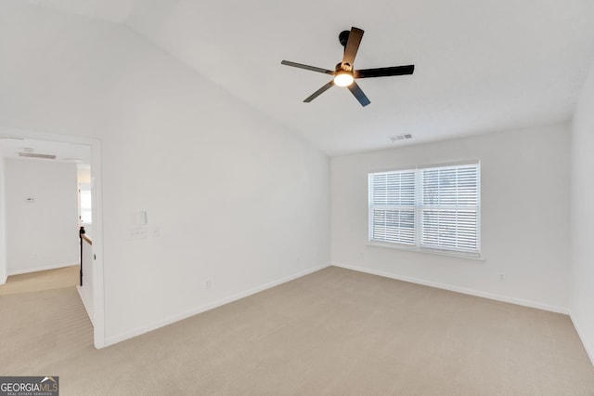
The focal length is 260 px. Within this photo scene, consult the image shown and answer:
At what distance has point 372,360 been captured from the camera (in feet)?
8.04

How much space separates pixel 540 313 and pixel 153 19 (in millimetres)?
5952

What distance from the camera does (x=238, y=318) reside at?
332cm

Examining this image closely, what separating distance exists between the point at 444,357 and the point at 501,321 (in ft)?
4.51

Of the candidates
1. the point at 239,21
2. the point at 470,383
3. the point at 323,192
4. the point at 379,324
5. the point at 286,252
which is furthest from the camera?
the point at 323,192

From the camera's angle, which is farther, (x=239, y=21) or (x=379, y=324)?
(x=379, y=324)

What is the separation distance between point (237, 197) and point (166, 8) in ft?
7.85

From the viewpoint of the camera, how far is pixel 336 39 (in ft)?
8.31

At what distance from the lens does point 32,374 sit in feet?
7.38

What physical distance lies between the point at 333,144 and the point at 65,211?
6.30 m

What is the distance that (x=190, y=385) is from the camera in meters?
2.13

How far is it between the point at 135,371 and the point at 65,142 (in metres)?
2.32

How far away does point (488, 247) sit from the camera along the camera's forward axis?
3.94m

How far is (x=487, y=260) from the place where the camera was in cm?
396

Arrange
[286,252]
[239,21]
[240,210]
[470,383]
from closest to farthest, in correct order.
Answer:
[470,383], [239,21], [240,210], [286,252]

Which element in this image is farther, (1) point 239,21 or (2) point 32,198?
(2) point 32,198

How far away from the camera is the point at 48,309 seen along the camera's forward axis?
3.52 m

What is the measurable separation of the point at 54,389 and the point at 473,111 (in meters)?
5.21

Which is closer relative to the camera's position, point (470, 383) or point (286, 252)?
point (470, 383)

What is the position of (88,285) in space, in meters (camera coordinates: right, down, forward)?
(-3.23, 1.36, 3.95)

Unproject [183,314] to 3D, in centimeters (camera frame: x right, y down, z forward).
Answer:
(-148, 152, 332)

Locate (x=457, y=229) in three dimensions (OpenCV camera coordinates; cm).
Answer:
(269, 52, 429)

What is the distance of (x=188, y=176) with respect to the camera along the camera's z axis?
11.2 feet
